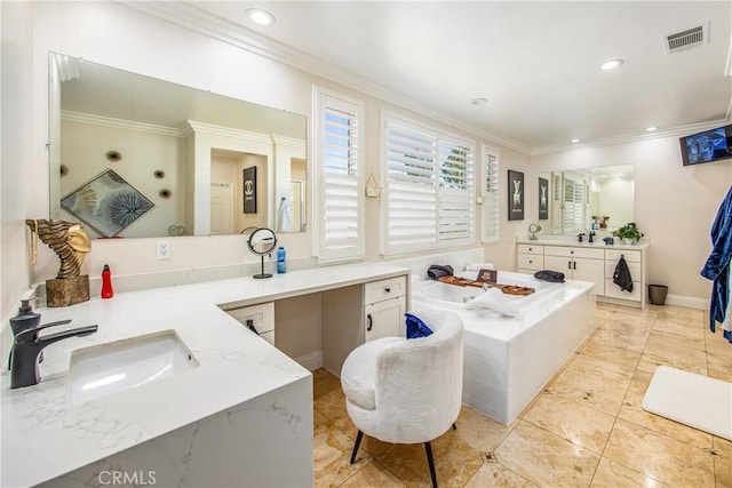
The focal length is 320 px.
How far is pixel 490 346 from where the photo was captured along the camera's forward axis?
6.61 ft

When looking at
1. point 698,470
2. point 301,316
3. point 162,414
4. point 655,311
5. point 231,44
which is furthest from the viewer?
point 655,311

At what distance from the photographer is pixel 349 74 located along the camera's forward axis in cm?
270

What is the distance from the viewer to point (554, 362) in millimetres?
2572

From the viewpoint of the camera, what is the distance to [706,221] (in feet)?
13.6

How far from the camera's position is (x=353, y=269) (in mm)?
2504

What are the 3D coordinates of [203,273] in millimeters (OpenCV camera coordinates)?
(-1043, 190, 2020)

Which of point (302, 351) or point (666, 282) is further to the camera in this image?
point (666, 282)

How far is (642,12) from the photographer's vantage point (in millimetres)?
1932

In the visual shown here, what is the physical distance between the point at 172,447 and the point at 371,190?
253 cm

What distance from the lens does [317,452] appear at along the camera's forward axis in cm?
173

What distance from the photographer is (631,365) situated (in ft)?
9.00

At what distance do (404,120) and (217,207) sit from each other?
6.87ft

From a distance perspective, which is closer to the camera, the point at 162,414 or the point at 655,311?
the point at 162,414

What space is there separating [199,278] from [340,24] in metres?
1.87

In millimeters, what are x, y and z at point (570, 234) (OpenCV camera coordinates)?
(3416, -153, 5281)

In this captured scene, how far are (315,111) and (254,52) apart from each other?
566 mm

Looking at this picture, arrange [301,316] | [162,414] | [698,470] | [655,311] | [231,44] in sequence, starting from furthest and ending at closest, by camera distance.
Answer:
[655,311] > [301,316] > [231,44] > [698,470] > [162,414]

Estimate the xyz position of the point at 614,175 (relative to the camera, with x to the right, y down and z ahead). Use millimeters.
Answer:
(3802, -1049, 4824)

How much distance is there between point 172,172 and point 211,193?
0.25 m

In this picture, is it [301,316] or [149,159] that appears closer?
[149,159]

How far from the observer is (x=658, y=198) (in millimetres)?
4508

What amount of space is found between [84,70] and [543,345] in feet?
11.0
